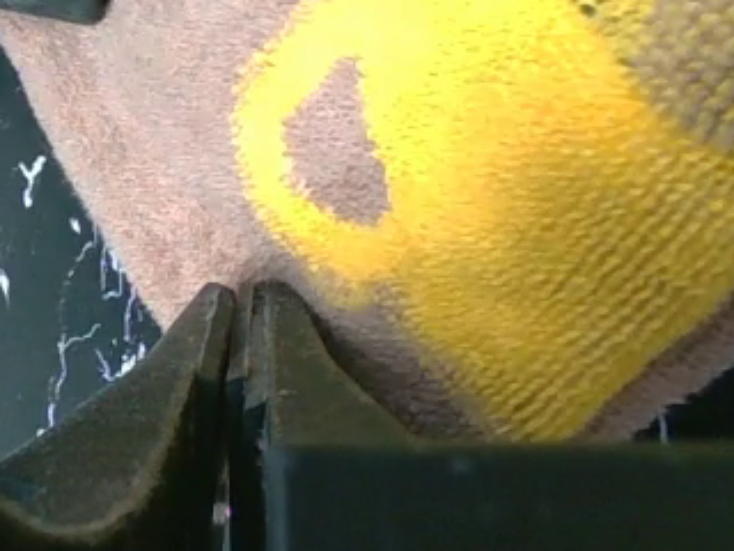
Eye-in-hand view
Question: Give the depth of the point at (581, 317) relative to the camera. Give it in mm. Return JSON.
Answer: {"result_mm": 104}

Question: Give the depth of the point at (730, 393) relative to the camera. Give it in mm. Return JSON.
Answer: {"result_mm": 108}

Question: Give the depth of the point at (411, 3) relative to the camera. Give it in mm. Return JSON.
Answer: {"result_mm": 109}

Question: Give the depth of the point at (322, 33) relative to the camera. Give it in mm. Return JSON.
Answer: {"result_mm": 122}

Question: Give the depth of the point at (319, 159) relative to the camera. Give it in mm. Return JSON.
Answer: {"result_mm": 126}

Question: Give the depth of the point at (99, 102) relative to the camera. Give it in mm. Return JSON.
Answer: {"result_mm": 166}

